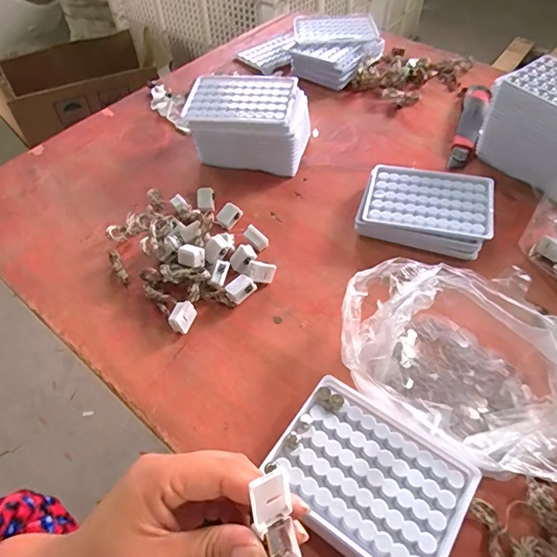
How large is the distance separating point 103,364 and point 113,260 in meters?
0.114

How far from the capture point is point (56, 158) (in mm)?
593

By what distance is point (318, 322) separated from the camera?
16.83 inches

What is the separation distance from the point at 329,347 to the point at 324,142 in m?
0.314

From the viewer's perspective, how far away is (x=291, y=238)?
49.4 cm

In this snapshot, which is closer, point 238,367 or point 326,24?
point 238,367

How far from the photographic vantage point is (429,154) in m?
0.573

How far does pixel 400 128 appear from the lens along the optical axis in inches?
23.93

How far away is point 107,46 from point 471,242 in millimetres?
1354

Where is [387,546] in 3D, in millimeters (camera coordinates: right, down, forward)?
(71, 174, 287)

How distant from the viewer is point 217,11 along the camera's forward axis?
3.813 ft

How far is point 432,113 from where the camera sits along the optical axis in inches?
24.56

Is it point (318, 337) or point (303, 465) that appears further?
point (318, 337)

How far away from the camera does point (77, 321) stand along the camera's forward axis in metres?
0.432

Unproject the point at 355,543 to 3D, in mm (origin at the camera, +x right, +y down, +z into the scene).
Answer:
(51, 175, 292)

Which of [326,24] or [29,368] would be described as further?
[29,368]

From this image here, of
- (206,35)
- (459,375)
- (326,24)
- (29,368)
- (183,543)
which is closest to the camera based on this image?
(183,543)

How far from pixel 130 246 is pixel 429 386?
0.339 metres

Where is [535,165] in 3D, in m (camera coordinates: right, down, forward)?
(0.293, -0.129, 0.504)

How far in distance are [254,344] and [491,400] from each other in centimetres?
21.1

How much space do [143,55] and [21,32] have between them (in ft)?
3.419

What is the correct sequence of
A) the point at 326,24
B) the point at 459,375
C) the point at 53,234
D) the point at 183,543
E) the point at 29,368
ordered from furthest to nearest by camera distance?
the point at 29,368
the point at 326,24
the point at 53,234
the point at 459,375
the point at 183,543

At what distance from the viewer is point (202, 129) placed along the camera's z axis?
53.7 cm
